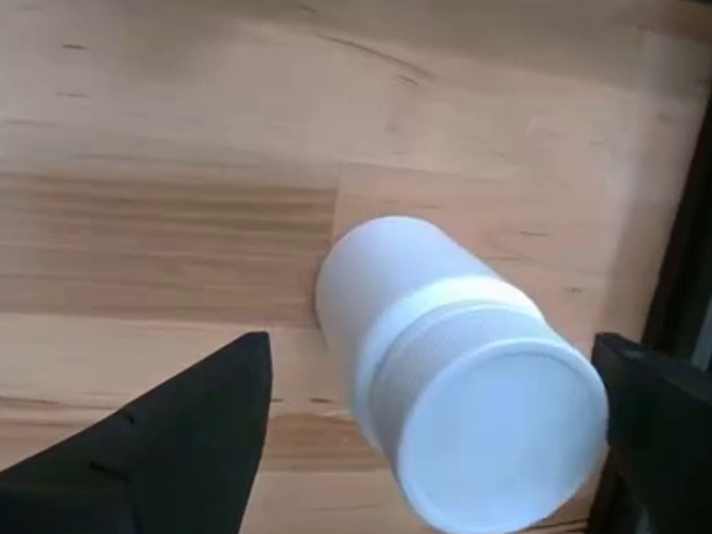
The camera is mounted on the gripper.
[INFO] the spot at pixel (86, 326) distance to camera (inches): 5.7
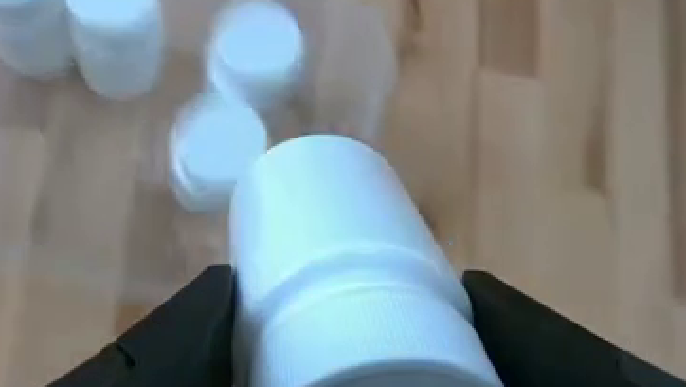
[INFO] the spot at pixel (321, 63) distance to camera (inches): 13.4
